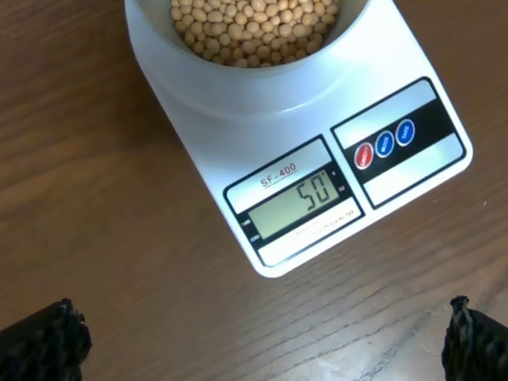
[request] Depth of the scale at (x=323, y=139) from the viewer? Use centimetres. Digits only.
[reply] 24.3
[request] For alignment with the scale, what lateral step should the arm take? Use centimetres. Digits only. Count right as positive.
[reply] +3.2
